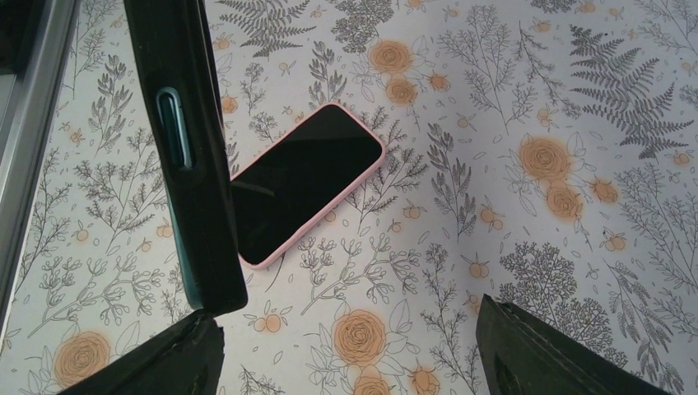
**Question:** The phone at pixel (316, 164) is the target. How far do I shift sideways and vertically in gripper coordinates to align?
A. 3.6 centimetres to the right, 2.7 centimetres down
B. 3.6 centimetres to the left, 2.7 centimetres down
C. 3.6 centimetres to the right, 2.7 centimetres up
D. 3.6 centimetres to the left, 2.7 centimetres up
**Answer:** B

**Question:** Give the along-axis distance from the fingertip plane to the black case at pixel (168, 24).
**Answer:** 1.5 centimetres

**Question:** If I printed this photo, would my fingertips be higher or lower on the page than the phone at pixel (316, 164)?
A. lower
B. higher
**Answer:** A

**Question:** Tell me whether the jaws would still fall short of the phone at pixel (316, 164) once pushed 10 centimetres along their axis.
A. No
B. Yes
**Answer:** B

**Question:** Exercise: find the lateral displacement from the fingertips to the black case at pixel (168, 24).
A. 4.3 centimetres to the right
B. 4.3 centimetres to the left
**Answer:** B

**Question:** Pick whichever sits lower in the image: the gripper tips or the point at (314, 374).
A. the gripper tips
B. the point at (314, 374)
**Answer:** B

